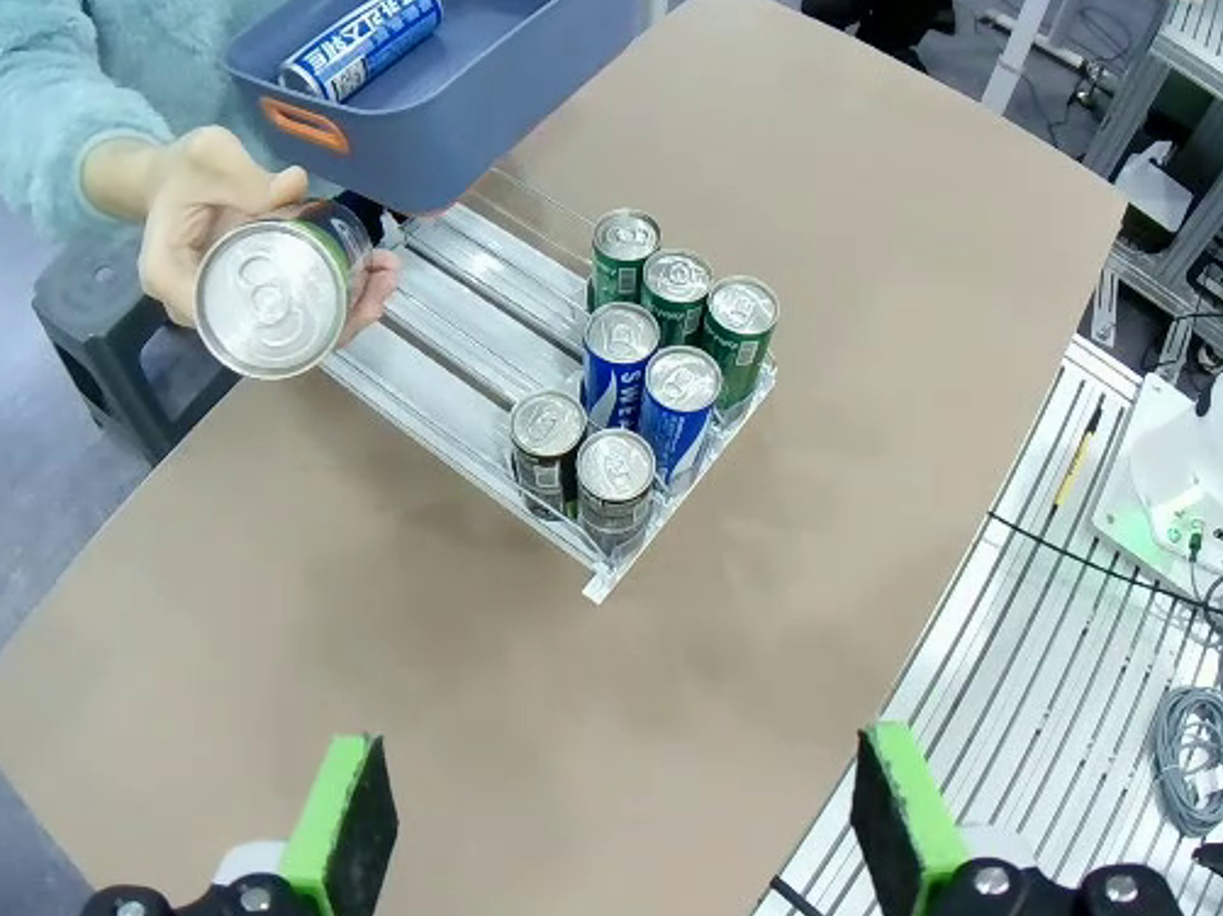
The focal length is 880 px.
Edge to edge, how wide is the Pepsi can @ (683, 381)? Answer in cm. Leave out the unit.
5

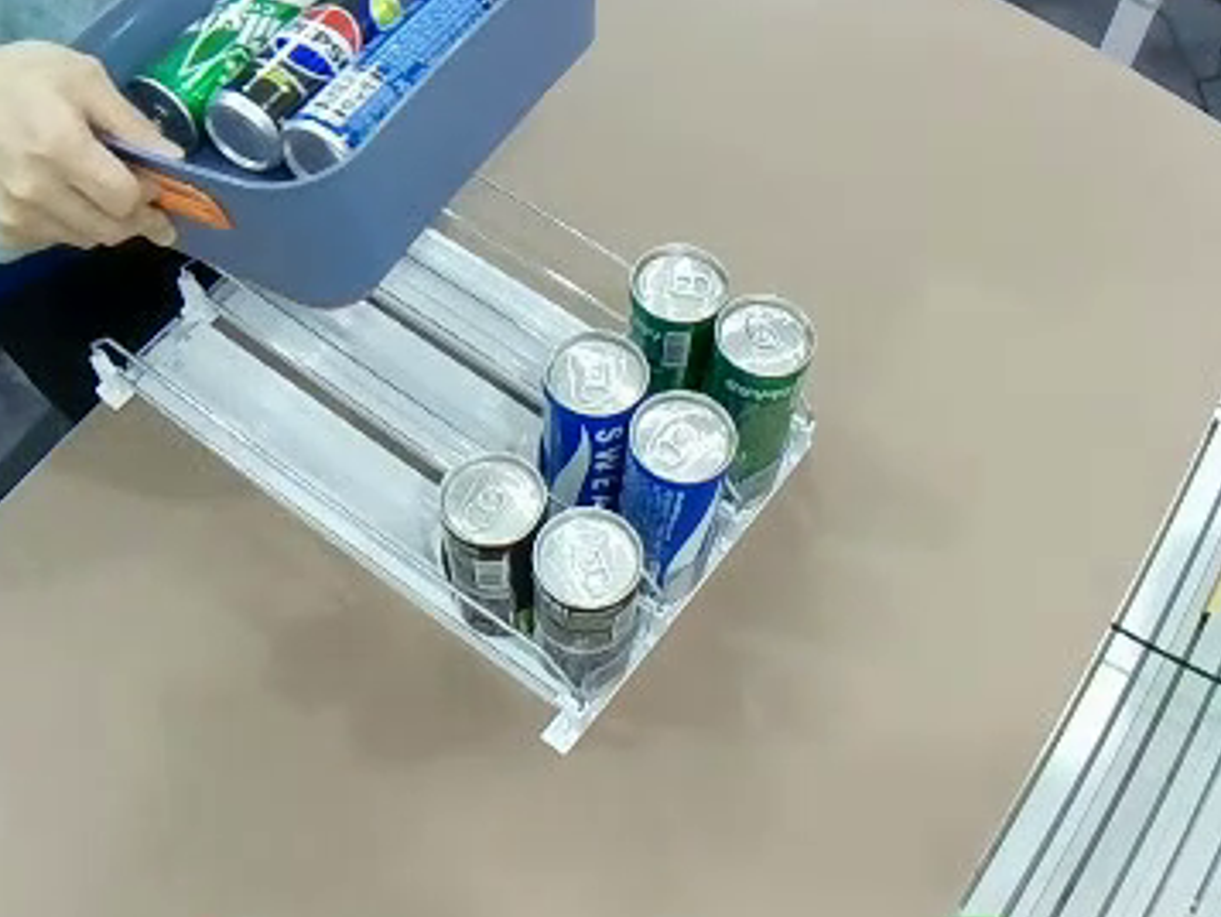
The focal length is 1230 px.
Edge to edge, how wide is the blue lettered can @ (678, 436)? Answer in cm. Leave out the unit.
5

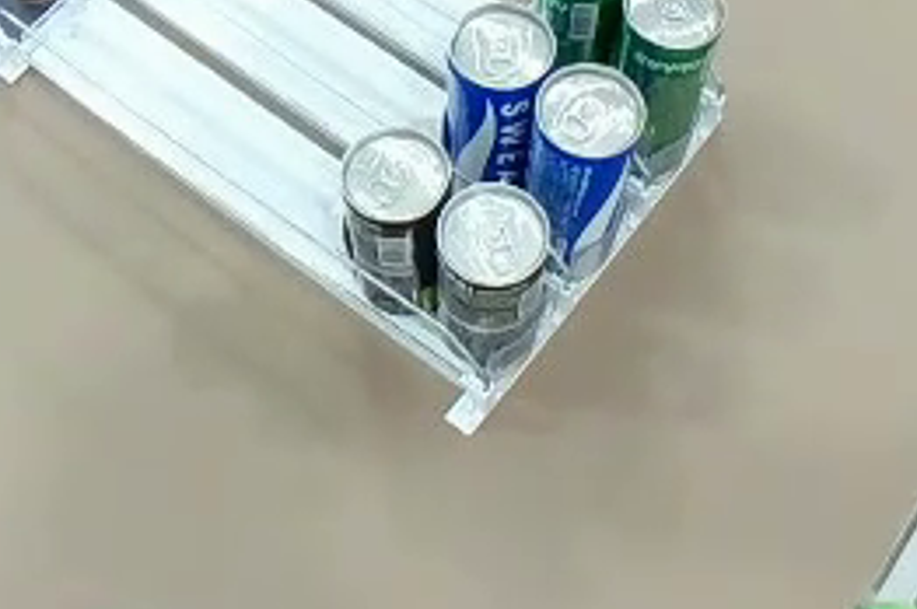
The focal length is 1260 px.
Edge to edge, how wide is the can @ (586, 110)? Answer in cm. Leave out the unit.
5

